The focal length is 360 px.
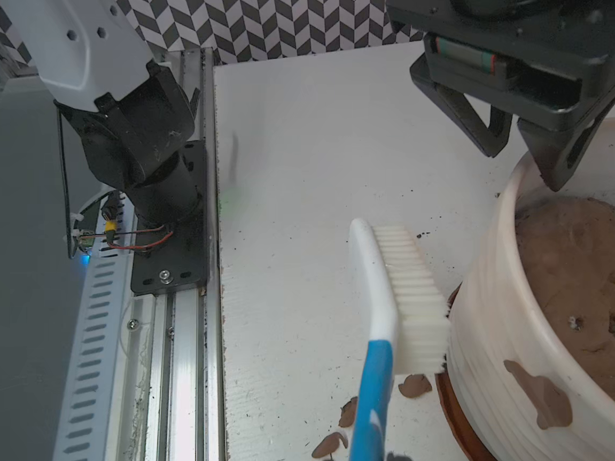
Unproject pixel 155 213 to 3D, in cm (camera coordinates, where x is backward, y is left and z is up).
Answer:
(-36.2, 14.5, 1.3)

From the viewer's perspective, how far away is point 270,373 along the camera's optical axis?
0.30m

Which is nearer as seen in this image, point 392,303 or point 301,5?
point 392,303

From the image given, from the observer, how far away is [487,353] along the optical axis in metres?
0.19

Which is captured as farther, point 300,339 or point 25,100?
point 25,100

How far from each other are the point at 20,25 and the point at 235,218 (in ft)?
0.69

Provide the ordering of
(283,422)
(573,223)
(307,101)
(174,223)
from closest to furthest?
(573,223) < (283,422) < (174,223) < (307,101)

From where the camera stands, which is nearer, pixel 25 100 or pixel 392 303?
pixel 392 303

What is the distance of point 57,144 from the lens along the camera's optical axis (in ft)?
1.55

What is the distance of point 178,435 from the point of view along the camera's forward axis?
280mm

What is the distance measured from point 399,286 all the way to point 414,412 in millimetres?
203

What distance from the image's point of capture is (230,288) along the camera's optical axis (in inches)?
13.75

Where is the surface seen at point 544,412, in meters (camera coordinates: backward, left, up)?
(-0.147, -0.106, -0.076)

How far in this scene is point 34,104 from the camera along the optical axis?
51.9 cm

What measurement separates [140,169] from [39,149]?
249 mm

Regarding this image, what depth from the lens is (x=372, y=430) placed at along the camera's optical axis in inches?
3.11

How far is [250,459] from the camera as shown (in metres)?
0.27

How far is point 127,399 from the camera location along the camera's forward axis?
0.30 meters

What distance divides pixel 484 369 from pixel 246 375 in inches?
7.61

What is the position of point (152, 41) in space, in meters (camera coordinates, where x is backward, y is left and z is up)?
(-0.565, 0.223, 0.254)

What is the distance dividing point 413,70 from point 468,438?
245 mm

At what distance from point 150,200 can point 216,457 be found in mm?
217

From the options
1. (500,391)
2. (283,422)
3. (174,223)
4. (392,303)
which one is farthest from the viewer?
(174,223)
